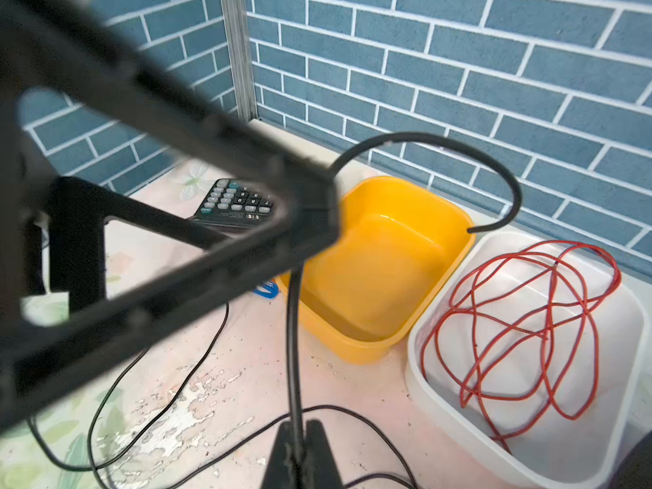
Q: For the log: distance between the spot at pixel (650, 14) and the spot at pixel (515, 158), in inches?
A: 7.1 in
Q: The spot at pixel (650, 14) or the spot at pixel (622, 470): which one is nearer the camera?
A: the spot at pixel (622, 470)
Q: which one closer to camera, the spot at pixel (515, 158) or the spot at pixel (237, 246)?
A: the spot at pixel (237, 246)
